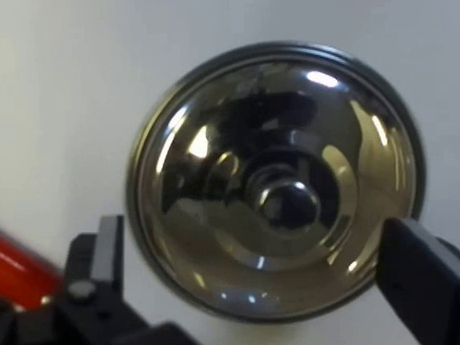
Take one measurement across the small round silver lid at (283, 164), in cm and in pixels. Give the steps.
Real size ≈ 8.9 cm
Edge pixels: (188, 301), (358, 60)
Apparent size = √((358 − 188)² + (301 − 60)²) = 295 px
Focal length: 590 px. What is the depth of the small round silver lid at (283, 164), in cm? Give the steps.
Depth = focal length × real size ÷ apparent size = 590 × 8.9 ÷ 295 = 17.8 cm
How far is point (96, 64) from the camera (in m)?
0.178
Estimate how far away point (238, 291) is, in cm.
18.5
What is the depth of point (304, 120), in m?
0.170
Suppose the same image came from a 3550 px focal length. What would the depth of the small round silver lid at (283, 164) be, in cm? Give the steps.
Depth = focal length × real size ÷ apparent size = 3550 × 8.9 ÷ 295 = 107.1 cm
